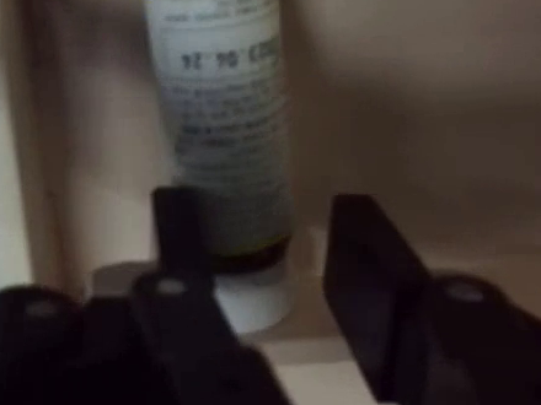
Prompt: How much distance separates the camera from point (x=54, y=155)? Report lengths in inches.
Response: about 7.2 in

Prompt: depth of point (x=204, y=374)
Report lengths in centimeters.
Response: about 10.1 cm

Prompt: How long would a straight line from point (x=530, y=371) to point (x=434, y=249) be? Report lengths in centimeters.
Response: about 9.9 cm

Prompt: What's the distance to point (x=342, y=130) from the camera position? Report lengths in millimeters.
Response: about 193 mm

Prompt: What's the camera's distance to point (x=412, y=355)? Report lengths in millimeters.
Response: about 139 mm

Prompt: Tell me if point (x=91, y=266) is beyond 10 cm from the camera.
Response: yes

